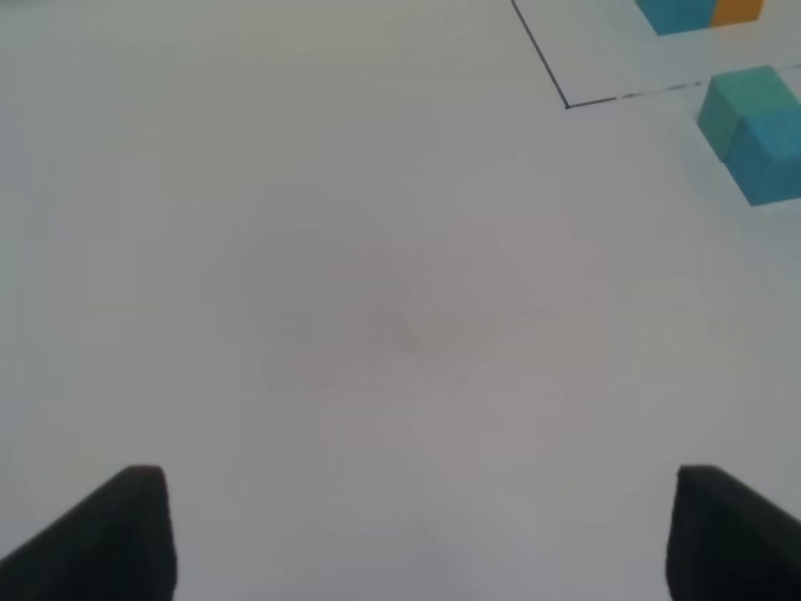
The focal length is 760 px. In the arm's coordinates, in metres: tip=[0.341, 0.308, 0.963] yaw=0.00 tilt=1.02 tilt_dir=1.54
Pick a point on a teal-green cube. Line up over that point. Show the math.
Teal-green cube: at (739, 94)
Going straight down, the gripper lands: below the picture
Gap right in the picture ≈ 0.215 m
Gap up in the picture ≈ 0.336 m
Picture right, in the arm's axes = (cos(yaw), sin(yaw)) = (cos(0.00), sin(0.00)) = (1.000, 0.000)
Picture up, in the arm's axes = (-sin(yaw), cos(yaw)) = (0.000, 1.000)
Move = gap right * picture right + gap up * picture up = 0.215 * (1.000, 0.000) + 0.336 * (0.000, 1.000) = (0.215, 0.336) m
New position = tip + move = (0.341, 0.308) + (0.215, 0.336) = (0.556, 0.644) m
Distance to move = sqrt(0.215^2 + 0.336^2) = 0.399 m
Lined up to begin with (within 0.02 m)? 0.399 >= 0.02, so no
